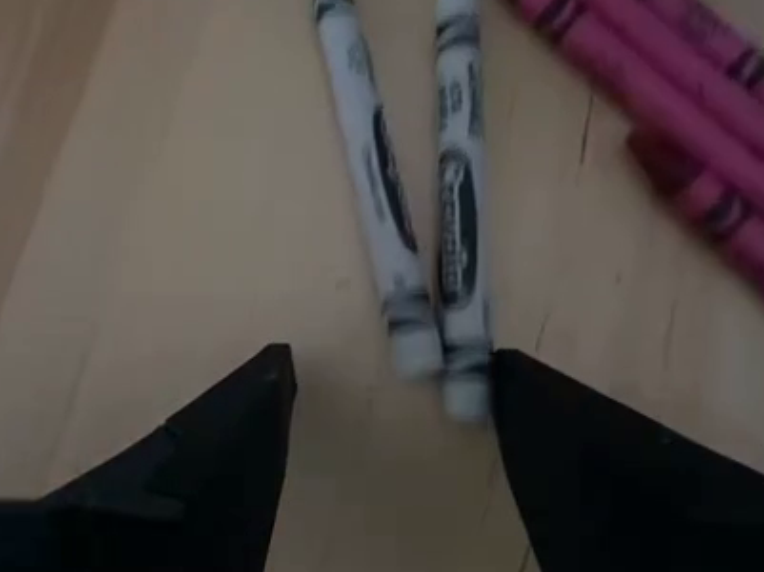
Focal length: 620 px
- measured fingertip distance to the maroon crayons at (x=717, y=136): 7 cm
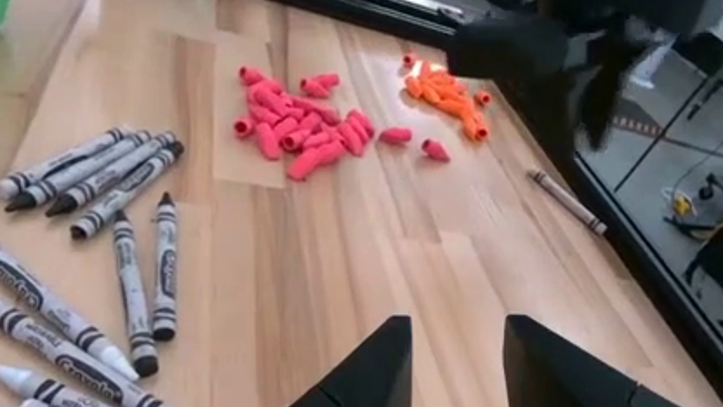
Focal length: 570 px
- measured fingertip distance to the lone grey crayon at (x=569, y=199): 36 cm
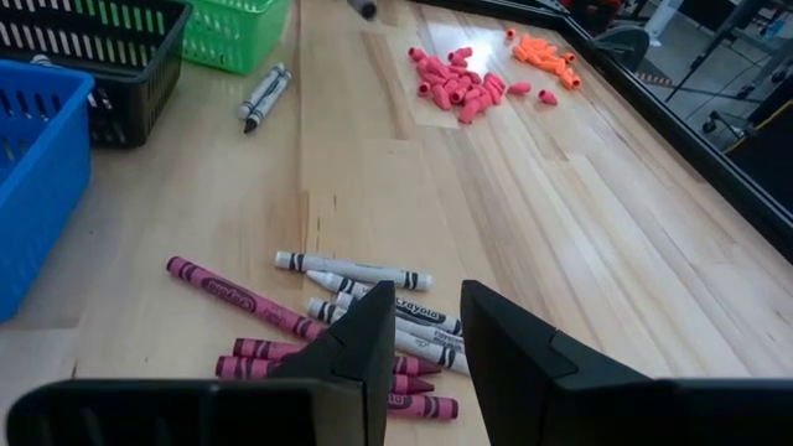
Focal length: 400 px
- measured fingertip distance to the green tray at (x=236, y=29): 27 cm
